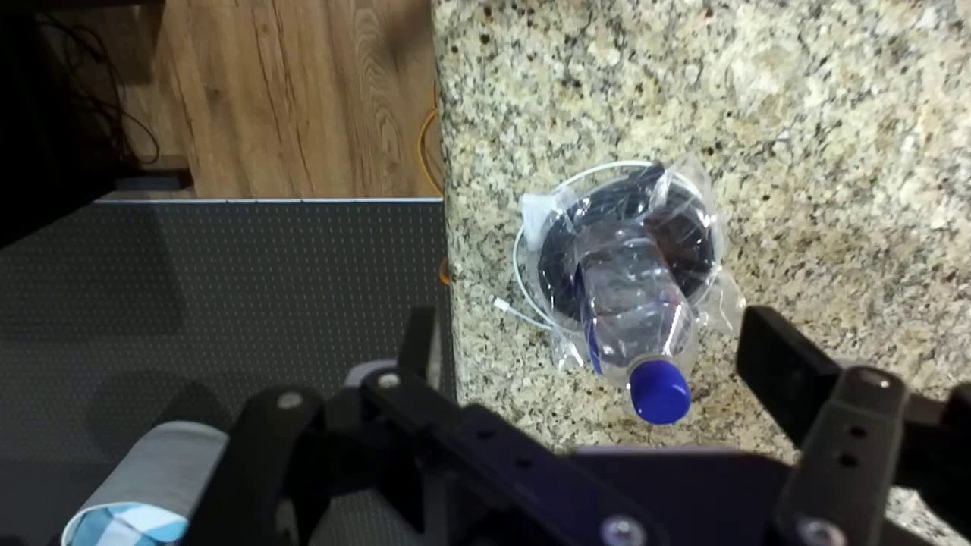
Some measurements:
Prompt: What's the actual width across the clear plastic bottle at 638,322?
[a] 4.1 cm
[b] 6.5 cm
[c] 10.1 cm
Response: b

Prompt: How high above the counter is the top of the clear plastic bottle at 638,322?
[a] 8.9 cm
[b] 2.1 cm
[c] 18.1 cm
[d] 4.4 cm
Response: c

